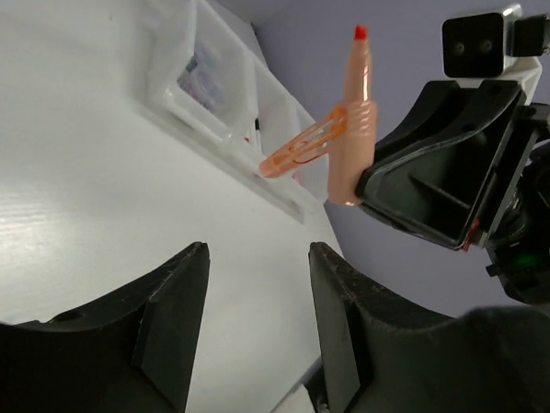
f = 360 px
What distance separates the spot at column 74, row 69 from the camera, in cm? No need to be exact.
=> Approximately 36 cm.
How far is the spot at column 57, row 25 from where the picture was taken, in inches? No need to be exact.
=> 14 in from the camera.
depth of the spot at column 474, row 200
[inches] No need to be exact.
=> That's 8 in.
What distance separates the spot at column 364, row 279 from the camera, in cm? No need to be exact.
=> The spot at column 364, row 279 sits about 10 cm away.
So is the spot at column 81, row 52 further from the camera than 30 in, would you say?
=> No.
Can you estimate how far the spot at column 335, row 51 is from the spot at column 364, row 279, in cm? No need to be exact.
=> roughly 84 cm
